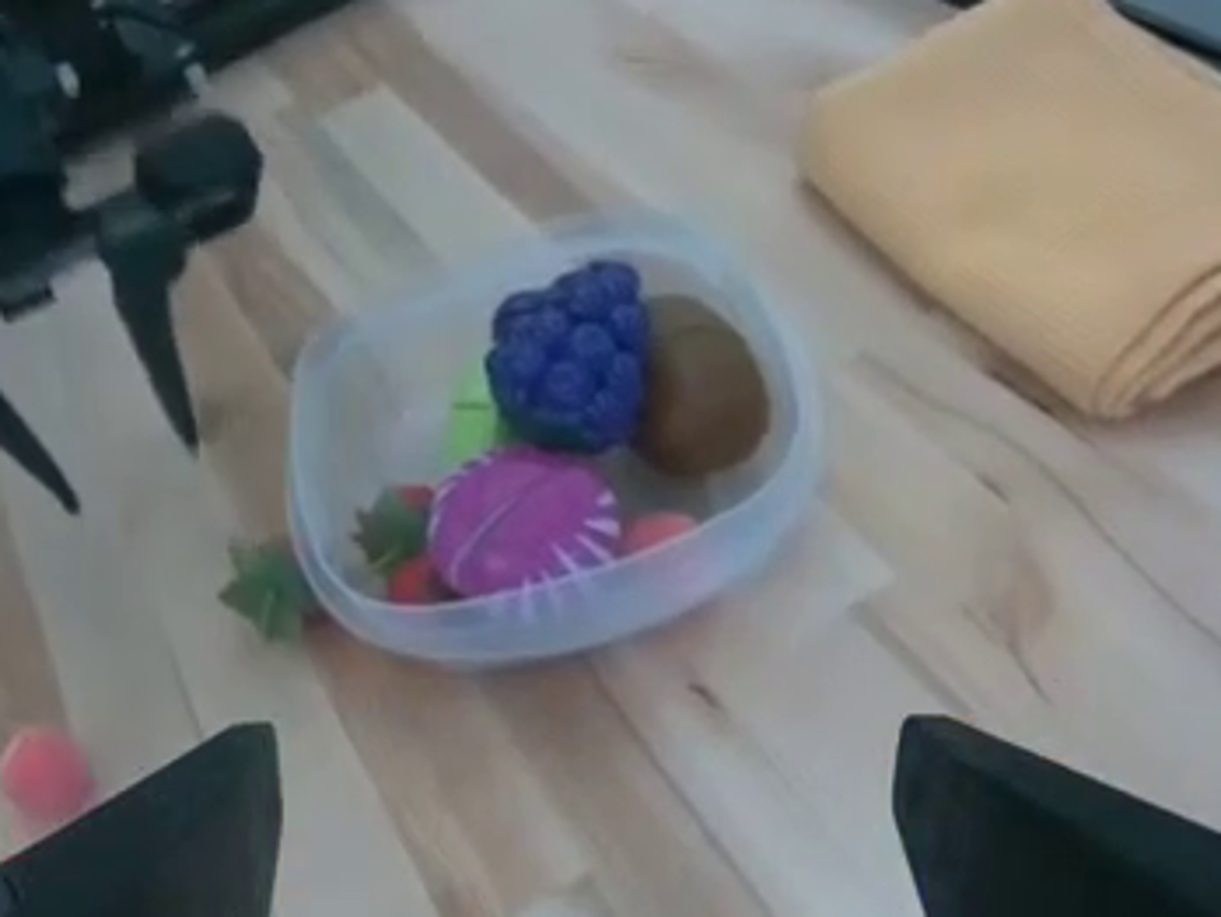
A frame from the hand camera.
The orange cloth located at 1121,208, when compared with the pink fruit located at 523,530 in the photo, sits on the right.
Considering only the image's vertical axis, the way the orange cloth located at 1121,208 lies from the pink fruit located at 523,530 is up.
